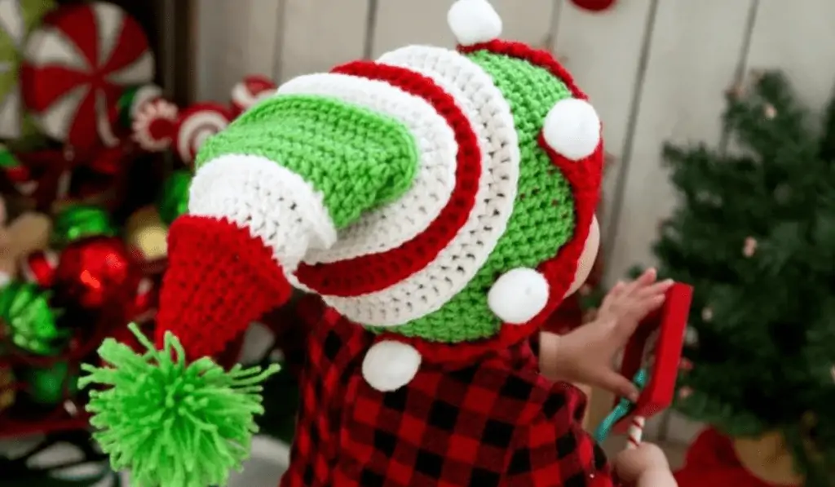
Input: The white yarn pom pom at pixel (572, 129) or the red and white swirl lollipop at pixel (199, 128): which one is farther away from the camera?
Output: Probably the red and white swirl lollipop.
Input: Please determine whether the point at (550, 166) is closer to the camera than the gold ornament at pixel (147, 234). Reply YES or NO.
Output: YES
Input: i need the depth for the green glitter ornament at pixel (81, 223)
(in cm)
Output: Roughly 120.6 cm.
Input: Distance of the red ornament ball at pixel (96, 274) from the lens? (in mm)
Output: About 1159 mm.
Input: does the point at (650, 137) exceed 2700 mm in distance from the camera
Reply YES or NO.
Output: NO
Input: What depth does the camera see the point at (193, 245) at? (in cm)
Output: 70.7 cm or so.
